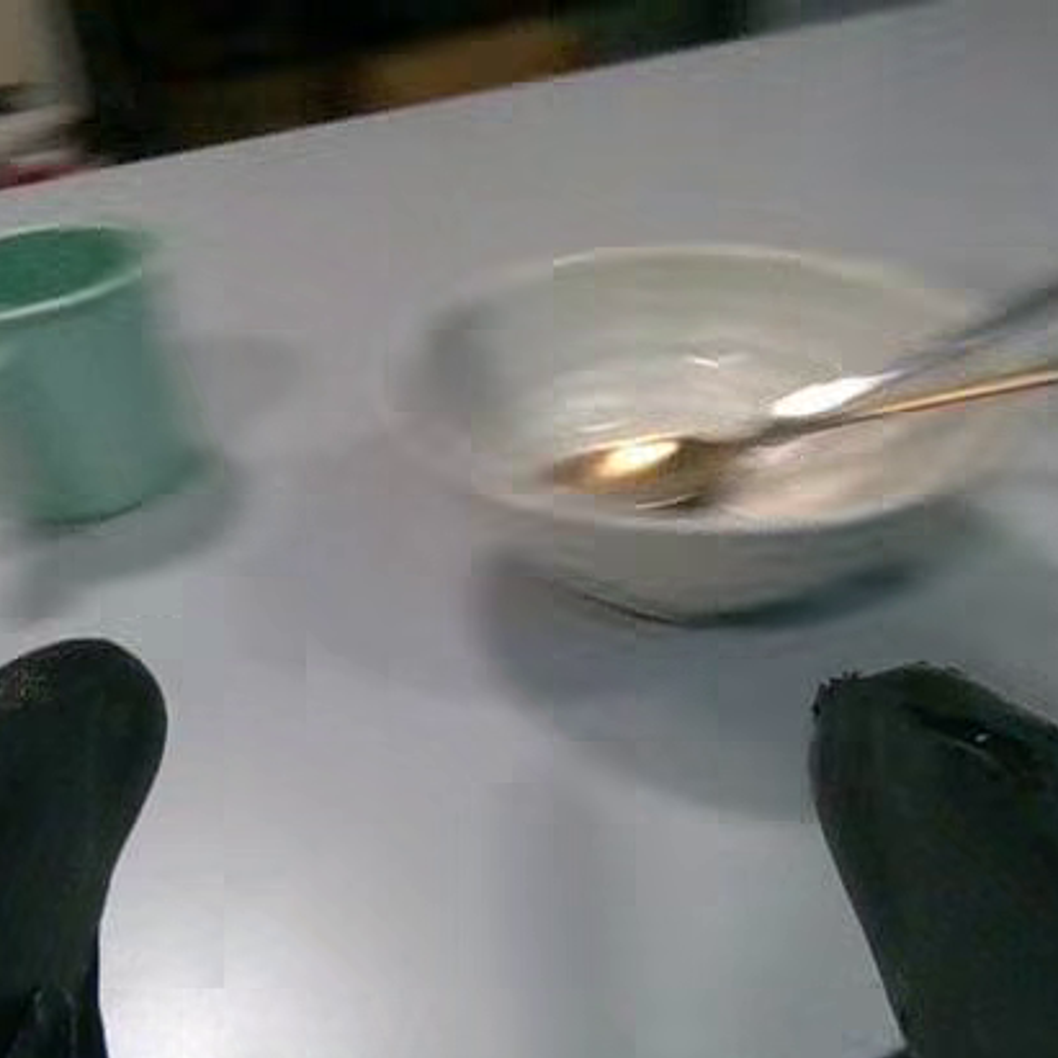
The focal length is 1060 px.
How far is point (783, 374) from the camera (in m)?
0.323
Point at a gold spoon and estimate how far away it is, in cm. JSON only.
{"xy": [655, 469], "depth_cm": 31.3}
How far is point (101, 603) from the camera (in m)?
0.319
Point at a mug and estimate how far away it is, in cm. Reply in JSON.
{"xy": [55, 374], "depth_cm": 32.5}
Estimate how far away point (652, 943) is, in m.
0.216
